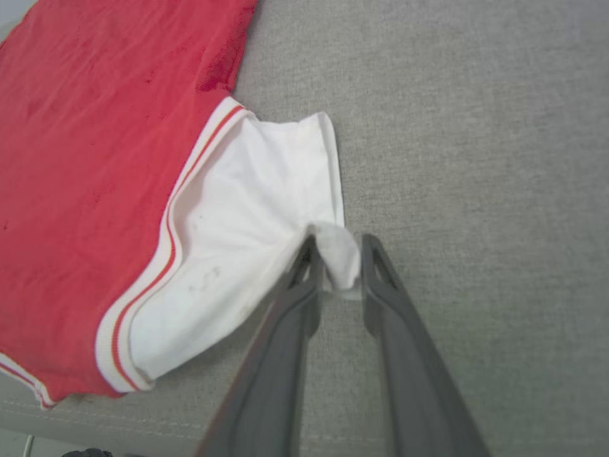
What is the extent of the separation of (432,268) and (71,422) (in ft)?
0.677

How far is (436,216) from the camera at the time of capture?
12.7cm

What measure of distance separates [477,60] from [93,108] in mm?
244

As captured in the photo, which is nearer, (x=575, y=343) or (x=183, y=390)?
(x=575, y=343)

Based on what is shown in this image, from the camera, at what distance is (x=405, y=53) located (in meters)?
0.156

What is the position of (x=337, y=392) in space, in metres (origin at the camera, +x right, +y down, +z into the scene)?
(0.014, 0.068, 0.128)

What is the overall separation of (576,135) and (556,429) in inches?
4.58

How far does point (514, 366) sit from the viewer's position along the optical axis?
10.6 cm

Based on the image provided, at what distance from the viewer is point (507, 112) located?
5.10 inches

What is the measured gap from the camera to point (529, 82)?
130 mm

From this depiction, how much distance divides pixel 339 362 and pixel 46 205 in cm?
21.0

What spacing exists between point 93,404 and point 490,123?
245 millimetres

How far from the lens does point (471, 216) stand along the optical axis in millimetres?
123

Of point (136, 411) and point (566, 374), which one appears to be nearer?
point (566, 374)

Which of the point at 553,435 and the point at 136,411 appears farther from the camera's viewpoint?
the point at 136,411

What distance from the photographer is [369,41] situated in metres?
0.167

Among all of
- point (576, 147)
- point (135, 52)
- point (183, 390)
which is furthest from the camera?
point (135, 52)

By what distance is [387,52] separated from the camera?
6.31 inches

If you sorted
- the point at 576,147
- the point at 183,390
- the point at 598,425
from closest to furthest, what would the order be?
the point at 598,425 → the point at 576,147 → the point at 183,390

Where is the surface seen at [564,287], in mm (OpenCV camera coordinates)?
(99, 22, 106)

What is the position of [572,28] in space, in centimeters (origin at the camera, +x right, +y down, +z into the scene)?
(13.0, -9.8, 13.1)

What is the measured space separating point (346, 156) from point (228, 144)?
64mm

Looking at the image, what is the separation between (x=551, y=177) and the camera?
0.382 ft
